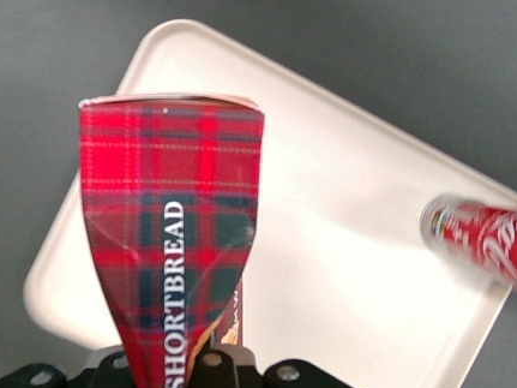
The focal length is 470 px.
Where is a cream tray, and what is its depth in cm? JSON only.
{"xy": [349, 270], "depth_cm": 39.6}
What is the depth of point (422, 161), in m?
0.39
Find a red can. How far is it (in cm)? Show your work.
Position in the image: (510, 243)
Opposite edges: (499, 281), (516, 211)
Apparent span = √((516 - 499)² + (281 - 211)²) = 72 px
Actual span ≈ 5.0 cm
Depth = focal length × actual span / apparent span = 470 × 5.0 / 72 = 32.6 cm
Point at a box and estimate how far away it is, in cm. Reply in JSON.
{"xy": [173, 234], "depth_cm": 9.5}
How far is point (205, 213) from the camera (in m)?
0.10
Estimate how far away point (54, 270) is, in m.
0.37
